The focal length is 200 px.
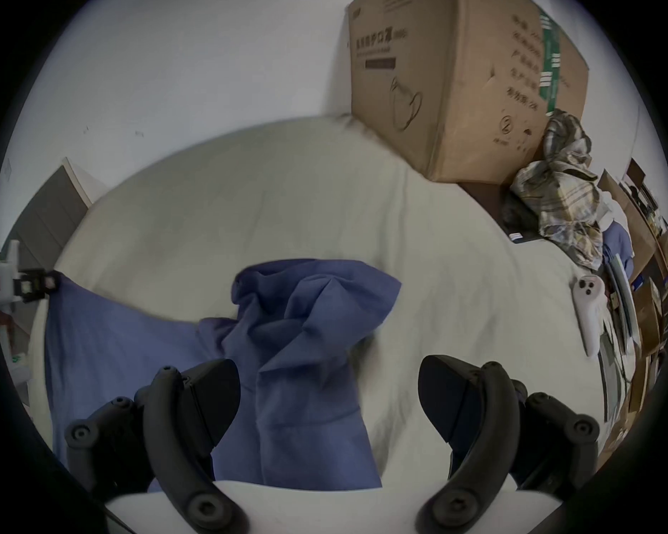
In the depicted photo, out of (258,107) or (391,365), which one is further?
(258,107)

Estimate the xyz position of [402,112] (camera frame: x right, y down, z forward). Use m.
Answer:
(0.147, -0.332, 0.336)

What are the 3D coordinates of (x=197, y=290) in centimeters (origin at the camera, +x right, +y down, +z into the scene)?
(-15.5, 2.7, 19.5)

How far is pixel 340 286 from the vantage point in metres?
0.21

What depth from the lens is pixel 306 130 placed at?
51.3 centimetres

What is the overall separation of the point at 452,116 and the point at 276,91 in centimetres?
67.3

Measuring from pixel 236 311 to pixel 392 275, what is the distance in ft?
0.52

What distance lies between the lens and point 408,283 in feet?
0.64

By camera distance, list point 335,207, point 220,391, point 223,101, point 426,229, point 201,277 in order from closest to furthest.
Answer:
point 220,391 < point 201,277 < point 426,229 < point 335,207 < point 223,101

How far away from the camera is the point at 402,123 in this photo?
13.81 inches

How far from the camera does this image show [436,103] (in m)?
0.23

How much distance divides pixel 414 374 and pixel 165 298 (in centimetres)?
28.0

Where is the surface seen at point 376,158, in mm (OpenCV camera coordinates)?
(87, -222, 371)

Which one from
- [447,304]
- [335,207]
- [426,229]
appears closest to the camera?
[447,304]

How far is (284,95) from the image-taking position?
0.57 metres

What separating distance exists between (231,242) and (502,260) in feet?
1.17

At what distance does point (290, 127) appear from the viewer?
21.79 inches

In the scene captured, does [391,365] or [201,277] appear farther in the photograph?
[201,277]

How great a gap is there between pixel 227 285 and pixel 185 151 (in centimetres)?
77.5

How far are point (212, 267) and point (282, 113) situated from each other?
73.7 centimetres

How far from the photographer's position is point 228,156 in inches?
17.04

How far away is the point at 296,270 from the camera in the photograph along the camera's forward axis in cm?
18.8

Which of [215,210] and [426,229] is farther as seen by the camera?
[215,210]
